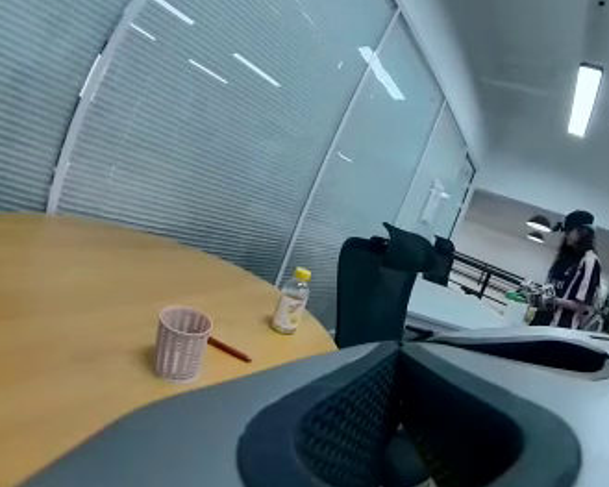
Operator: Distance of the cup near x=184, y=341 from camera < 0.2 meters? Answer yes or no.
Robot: no
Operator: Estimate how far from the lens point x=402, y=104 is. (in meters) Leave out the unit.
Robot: 1.72
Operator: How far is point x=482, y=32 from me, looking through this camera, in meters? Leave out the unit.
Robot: 1.95
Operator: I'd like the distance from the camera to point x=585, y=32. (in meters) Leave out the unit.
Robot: 1.27
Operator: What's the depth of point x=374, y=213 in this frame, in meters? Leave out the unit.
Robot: 2.03
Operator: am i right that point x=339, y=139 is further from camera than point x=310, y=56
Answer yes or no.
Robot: yes
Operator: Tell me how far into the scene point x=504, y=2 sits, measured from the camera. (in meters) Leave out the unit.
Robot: 1.54
